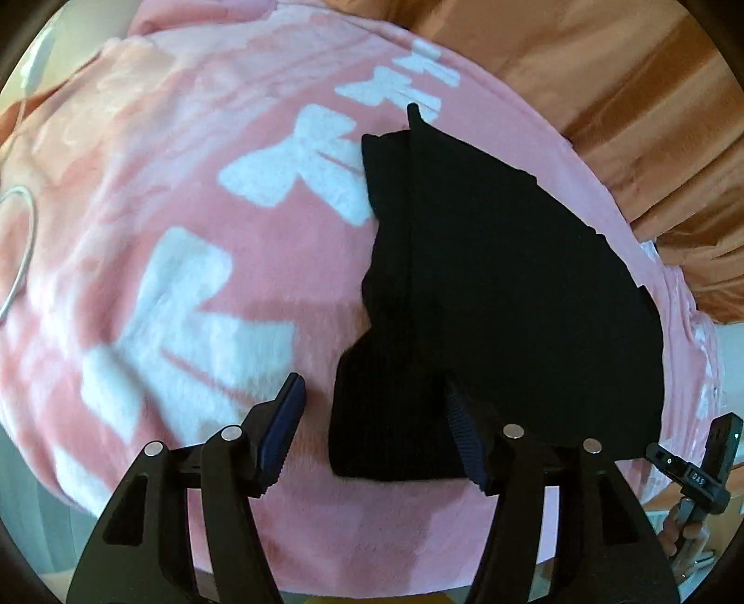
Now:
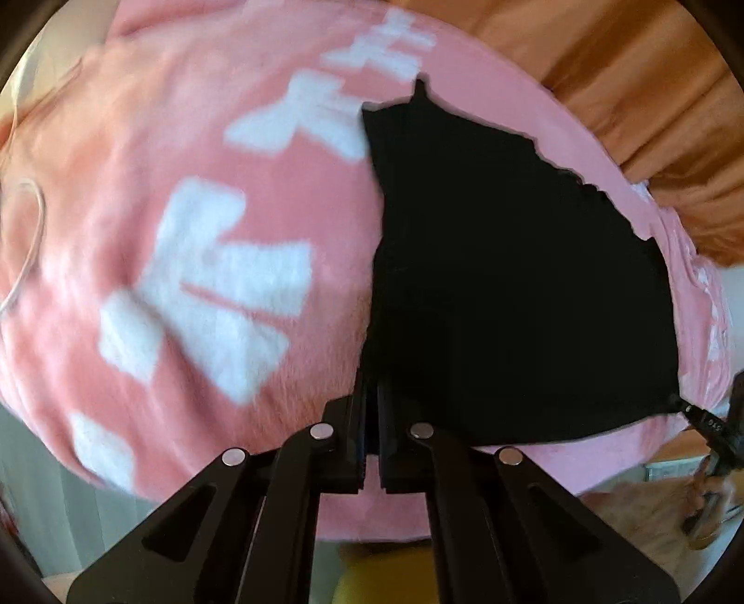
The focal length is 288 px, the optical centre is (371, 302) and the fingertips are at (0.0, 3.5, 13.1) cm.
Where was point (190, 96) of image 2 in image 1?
[192, 123]
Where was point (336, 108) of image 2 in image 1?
[343, 156]
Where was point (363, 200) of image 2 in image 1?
[357, 270]
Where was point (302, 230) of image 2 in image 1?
[288, 306]
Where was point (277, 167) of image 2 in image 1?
[270, 225]
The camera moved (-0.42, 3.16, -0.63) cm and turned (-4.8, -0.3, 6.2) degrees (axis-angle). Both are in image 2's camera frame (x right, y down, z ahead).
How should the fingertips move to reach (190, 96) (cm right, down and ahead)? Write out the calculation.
Match in image 1: (192, 123)
Lens distortion: too large to triangulate
Depth by eye ≈ 14.3 cm
Right of the camera ≈ -13.8 cm
Down from the camera ≈ -15.8 cm
From the fingertips = (right, down, depth) - fingertips = (-13.8, -15.8, 14.3) - (0.0, 3.5, 13.1) = (-13.8, -19.3, 1.2) cm
Between the fingers? no
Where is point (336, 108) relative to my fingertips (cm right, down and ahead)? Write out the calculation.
Match in image 1: (343, 156)
Lens distortion: too large to triangulate
Depth by eye ≈ 17.4 cm
Right of the camera ≈ -2.5 cm
Down from the camera ≈ -14.2 cm
From the fingertips = (right, down, depth) - fingertips = (-2.5, -14.2, 17.4) - (0.0, 3.5, 13.1) = (-2.5, -17.7, 4.3) cm
Between the fingers? no
